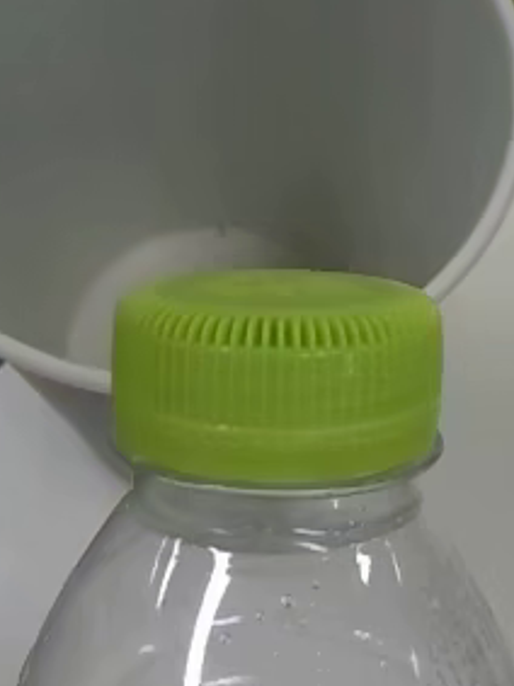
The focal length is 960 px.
In camera coordinates, pixel (139,183) has a depth of forty-eight centimetres.
As the crow flies, pixel (369,265) to pixel (459,483) is twelve centimetres.
Ranking pixel (372,52) and pixel (369,265) by depth, the farther comes out as pixel (369,265).
Pixel (459,483) is at a depth of forty-eight centimetres.
